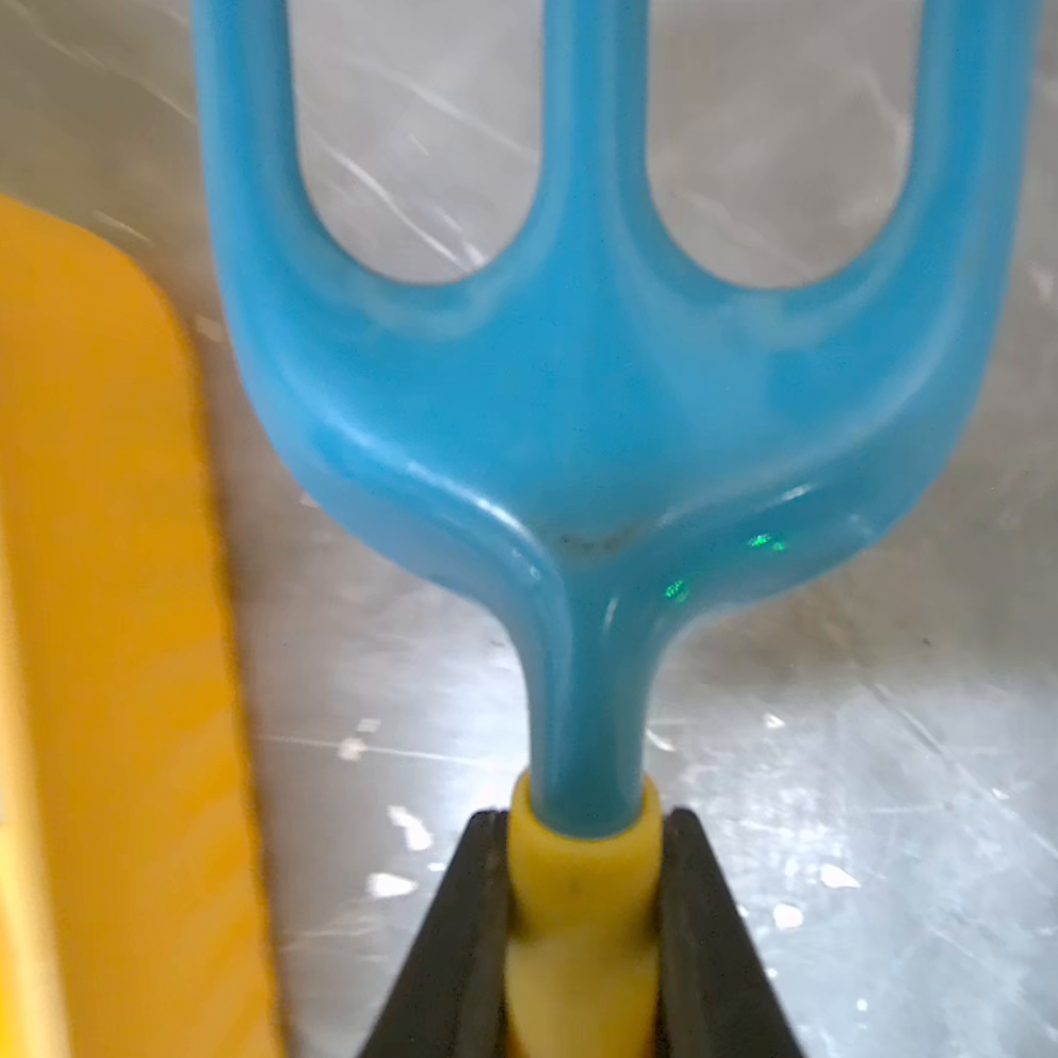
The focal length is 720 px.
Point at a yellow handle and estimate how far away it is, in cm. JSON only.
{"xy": [585, 886], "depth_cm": 7.2}
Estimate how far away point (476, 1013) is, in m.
0.067
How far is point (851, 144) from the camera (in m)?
0.140
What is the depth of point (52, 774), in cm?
10.4
